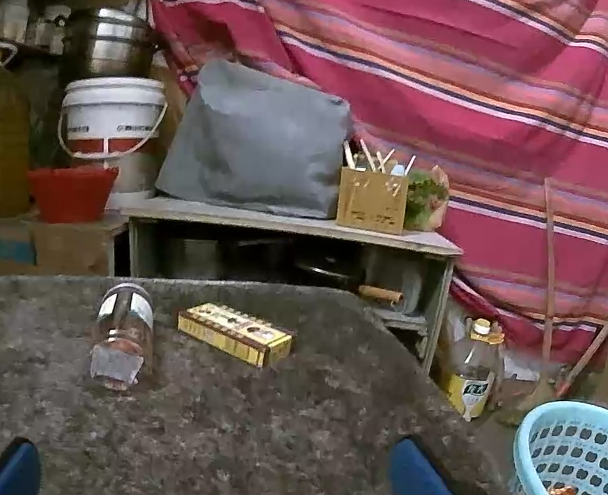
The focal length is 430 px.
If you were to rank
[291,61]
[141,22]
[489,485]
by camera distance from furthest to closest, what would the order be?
[291,61] → [141,22] → [489,485]

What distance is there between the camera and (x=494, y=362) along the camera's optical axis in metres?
1.18

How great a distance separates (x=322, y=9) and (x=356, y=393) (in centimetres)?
117.0

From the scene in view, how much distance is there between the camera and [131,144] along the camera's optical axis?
1076mm

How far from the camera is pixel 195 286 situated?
0.59 meters

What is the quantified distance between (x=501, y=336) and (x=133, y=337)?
1.09m

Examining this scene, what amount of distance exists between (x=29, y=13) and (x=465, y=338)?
166.6 cm

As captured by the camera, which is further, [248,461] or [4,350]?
[4,350]

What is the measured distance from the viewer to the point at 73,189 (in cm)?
87.2

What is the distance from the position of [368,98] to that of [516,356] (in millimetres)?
1015

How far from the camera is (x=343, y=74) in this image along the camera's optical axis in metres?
1.23

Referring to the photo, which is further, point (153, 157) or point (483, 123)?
point (483, 123)

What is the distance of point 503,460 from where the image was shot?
1033 millimetres

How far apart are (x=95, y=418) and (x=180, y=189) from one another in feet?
2.96

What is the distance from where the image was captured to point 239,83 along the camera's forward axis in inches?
39.66

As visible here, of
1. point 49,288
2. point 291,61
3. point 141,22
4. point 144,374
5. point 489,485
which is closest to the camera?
point 489,485

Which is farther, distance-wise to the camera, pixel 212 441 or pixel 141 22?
pixel 141 22

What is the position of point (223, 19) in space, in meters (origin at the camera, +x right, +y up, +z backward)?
(-0.205, 0.700, -1.164)

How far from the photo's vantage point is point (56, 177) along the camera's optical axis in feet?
2.79

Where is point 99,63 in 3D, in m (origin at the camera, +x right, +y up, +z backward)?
(-0.529, 0.532, -1.018)

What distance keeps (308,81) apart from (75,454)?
1.18m

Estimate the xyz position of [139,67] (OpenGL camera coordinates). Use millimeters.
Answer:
(-443, 535, -1103)

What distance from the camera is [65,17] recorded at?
1.01 meters
